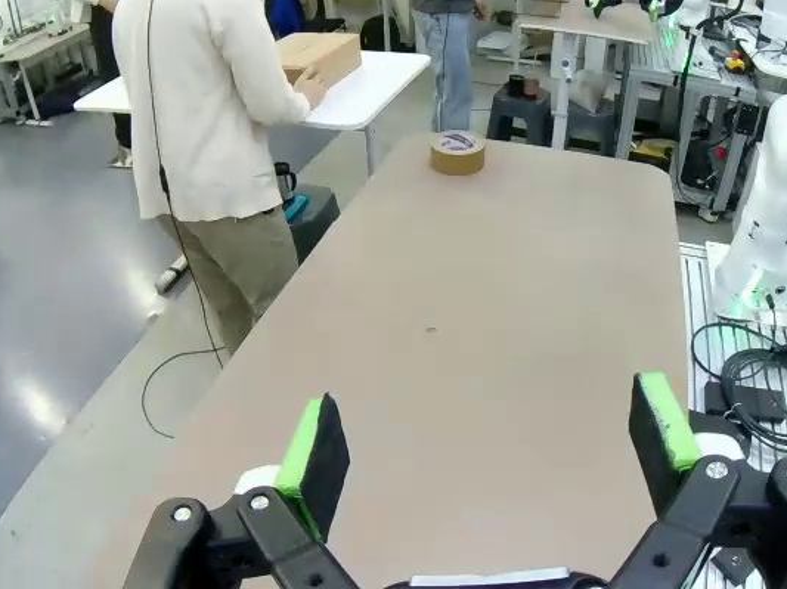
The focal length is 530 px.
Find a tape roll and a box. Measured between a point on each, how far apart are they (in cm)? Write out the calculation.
Tape roll: pixel (456, 149), depth ≈ 104.5 cm
Box: pixel (332, 50), depth ≈ 141.9 cm
Offset in the image plane ≈ 48.1 cm
Depth offset = 141.9 - 104.5 = 37.4 cm
Distance = sqrt(offset in the image plane^2 + depth offset^2) = sqrt(48.1^2 + 37.4^2) = 60.9 cm
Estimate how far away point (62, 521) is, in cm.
121.7
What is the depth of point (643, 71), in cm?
215.6
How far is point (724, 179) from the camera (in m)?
2.328
